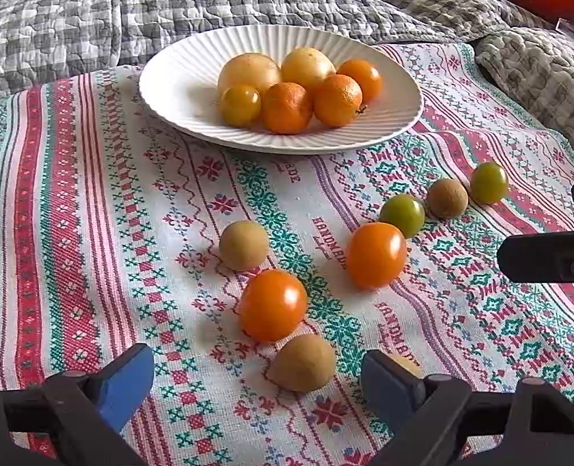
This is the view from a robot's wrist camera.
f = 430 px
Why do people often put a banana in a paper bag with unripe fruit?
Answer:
The banana gives off ethylene gas, which helps the other fruit ripen faster.
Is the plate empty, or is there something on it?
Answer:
The plate has several round fruits on it.
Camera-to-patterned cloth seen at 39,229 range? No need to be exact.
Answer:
22 cm.
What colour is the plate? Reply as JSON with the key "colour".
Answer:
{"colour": "white"}
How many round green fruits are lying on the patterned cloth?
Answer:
Two green ones
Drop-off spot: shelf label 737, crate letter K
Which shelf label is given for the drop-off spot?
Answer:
Shelf label 737
